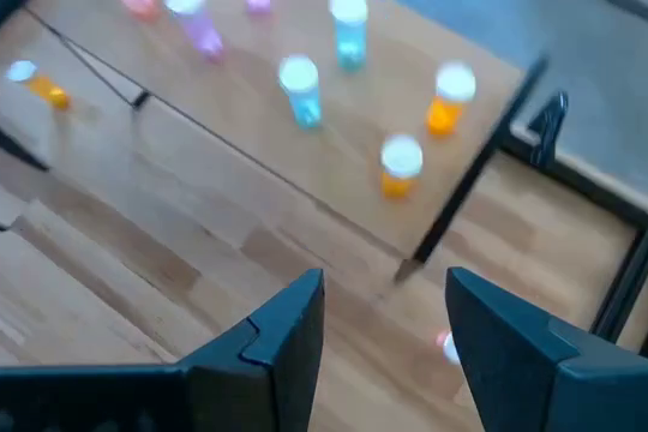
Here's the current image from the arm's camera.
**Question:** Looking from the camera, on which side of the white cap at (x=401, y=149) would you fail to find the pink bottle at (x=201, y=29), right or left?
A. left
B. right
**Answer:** B

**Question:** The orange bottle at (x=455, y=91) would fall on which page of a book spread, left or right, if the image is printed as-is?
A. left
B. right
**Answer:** B

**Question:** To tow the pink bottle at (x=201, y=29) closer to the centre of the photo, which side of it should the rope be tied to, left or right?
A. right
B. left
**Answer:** A

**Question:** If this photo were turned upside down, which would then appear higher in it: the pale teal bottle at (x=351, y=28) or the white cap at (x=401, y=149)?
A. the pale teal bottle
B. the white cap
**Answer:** B

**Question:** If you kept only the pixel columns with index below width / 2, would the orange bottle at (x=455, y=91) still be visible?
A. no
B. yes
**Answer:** A

